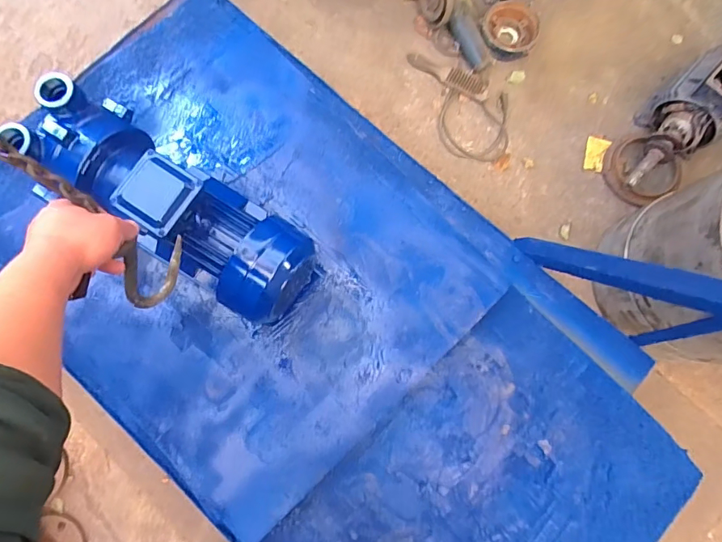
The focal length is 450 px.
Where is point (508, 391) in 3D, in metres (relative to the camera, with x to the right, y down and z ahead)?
(0.286, 0.235, 0.877)

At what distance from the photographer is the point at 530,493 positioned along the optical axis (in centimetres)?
83.2

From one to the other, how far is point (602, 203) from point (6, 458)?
1321mm

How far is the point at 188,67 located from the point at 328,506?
0.968m

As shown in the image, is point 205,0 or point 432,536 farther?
point 205,0

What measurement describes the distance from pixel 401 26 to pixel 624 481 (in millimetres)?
1269

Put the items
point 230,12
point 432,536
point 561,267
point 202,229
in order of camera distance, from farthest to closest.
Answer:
point 230,12, point 561,267, point 432,536, point 202,229

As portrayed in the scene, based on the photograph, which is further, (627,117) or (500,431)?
(627,117)

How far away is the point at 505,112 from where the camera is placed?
1.256 metres

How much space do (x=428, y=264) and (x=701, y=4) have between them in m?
1.251

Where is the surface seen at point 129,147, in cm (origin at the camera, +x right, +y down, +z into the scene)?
(-42.3, -22.5, 82.4)

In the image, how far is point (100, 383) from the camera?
2.840 feet

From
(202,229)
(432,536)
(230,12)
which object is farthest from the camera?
(230,12)

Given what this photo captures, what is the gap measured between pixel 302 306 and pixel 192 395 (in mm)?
267

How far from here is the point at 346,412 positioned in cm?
84.4

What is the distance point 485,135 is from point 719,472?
1001mm

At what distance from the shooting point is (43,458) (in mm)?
285

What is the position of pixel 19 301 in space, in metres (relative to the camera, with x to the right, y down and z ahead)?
(-0.274, 0.024, 0.361)

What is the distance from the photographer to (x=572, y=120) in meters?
1.269

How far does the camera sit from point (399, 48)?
1306mm

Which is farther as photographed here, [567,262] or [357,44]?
[357,44]

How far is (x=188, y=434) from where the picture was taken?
2.771ft

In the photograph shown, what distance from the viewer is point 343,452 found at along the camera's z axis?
0.831 m
